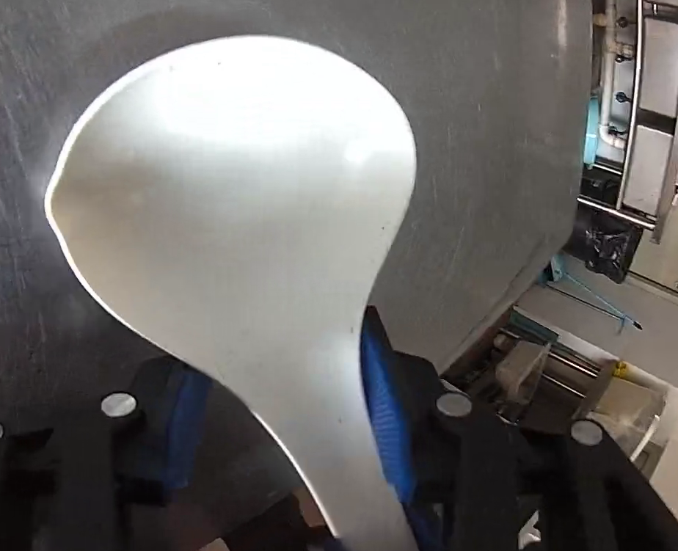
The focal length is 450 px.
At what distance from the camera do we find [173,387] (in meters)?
0.086

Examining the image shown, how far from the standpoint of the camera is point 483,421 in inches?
3.06

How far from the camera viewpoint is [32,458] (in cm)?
6.2

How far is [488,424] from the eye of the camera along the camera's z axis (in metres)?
0.077

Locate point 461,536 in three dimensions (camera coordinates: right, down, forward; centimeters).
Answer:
(1.7, 3.6, 5.3)

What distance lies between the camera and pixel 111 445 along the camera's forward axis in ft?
0.213

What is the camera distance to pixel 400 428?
8.2 cm

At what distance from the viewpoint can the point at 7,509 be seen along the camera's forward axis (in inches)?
1.98

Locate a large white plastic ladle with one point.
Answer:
(242,188)

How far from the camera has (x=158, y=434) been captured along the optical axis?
0.074m

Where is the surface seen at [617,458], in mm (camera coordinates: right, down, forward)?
(49, 34, 64)
